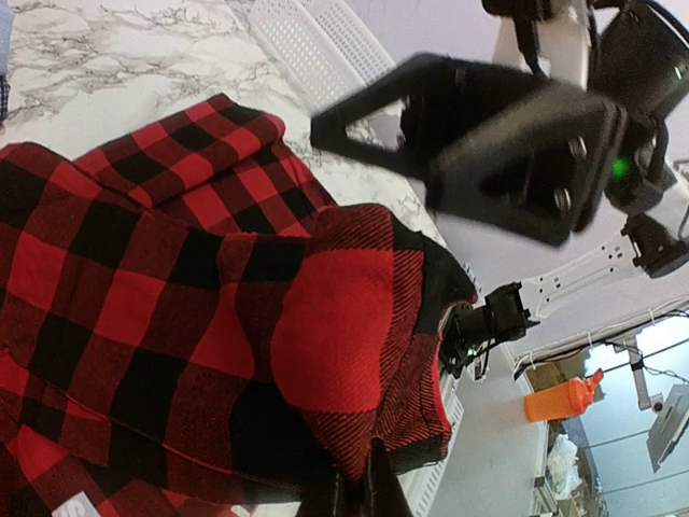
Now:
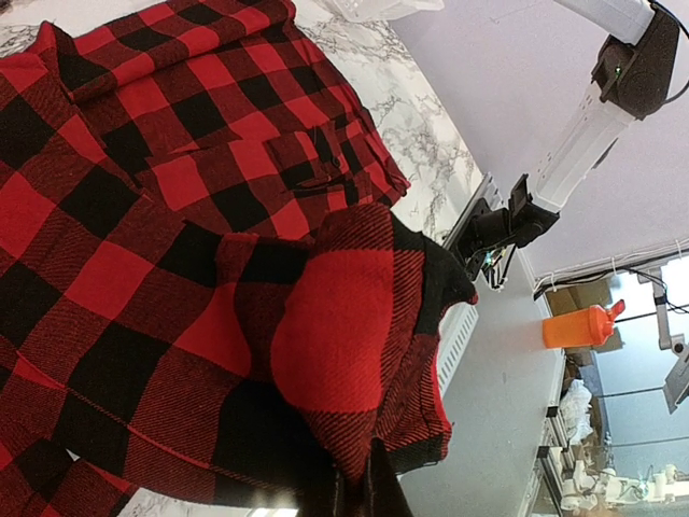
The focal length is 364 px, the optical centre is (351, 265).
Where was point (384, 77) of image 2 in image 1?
[367, 185]
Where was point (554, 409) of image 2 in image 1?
[542, 479]
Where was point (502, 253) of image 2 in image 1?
[482, 346]
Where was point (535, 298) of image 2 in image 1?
[516, 378]
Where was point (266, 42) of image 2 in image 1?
[257, 166]
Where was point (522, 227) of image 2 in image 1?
[502, 326]
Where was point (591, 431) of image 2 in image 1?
[580, 482]
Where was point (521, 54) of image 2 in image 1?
hidden
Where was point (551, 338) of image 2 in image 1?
[534, 413]
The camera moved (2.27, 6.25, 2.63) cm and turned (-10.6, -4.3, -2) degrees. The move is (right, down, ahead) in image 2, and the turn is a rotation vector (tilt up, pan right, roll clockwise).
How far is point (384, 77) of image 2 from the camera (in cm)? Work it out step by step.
Match in image 1: (367, 185)
Lens distortion: too large to triangulate
Depth ≈ 52.3 cm
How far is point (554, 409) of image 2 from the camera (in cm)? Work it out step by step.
Match in image 1: (542, 479)
Lens distortion: too large to triangulate
Depth ≈ 68.8 cm
